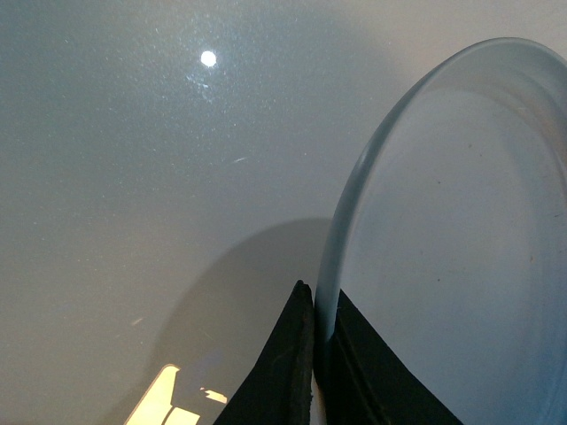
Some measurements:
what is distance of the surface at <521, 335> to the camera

~18 centimetres

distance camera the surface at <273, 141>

~22 centimetres

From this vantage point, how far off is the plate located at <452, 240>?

~14 centimetres

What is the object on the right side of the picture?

A pale plate or shallow dish

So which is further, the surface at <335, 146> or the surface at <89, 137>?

the surface at <335, 146>

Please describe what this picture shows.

The picture shows a dark gripper at the rim of a pale, tilted, round dish above a smooth grey surface, with a shadow and bright patches of light on the surface.

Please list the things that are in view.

A pale round dish, dark gripper fingers and a grey surface are in view.

